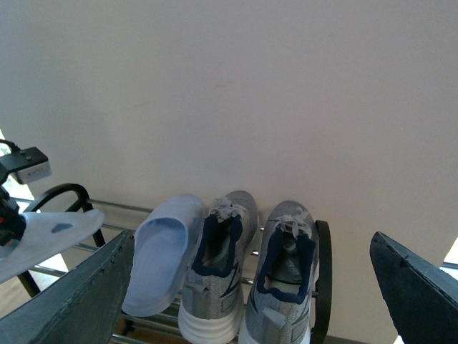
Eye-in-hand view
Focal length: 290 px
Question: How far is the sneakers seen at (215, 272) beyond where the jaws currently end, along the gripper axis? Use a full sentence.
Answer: In the gripper's forward direction, the gap from the tips to the sneakers seen at (215, 272) measures 0.155 m.

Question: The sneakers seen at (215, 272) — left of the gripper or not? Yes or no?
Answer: yes

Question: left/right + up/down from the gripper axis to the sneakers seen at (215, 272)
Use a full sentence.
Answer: The in-plane displacement from the gripper axis to the sneakers seen at (215, 272) amounts to 0.025 m left and 0.195 m down.

